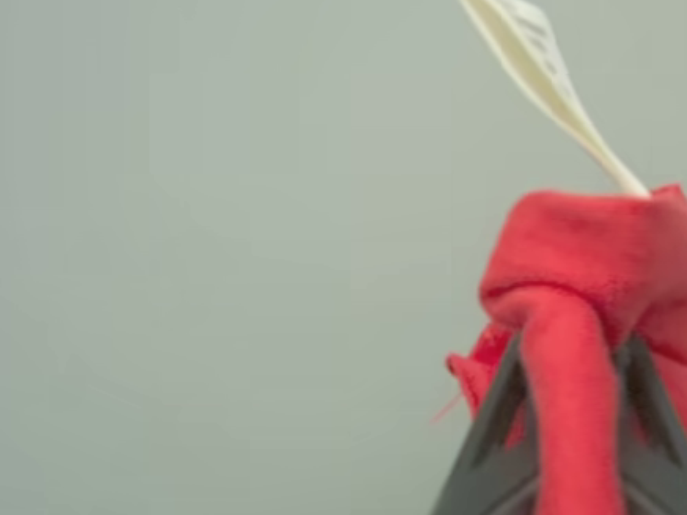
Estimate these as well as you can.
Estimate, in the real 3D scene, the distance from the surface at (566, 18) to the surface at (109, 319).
Somewhere around 40 cm.

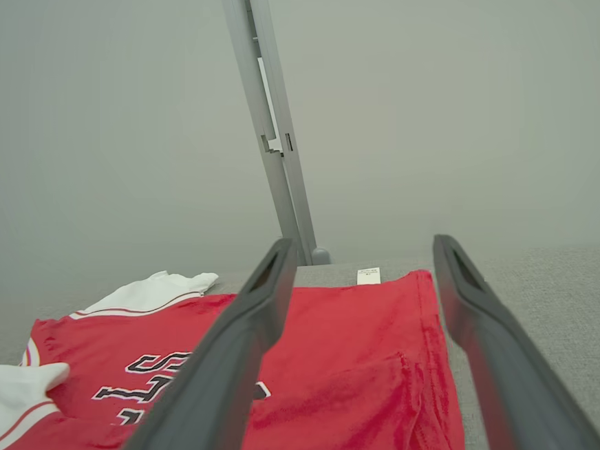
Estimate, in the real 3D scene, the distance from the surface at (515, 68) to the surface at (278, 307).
Somewhere around 68 cm.

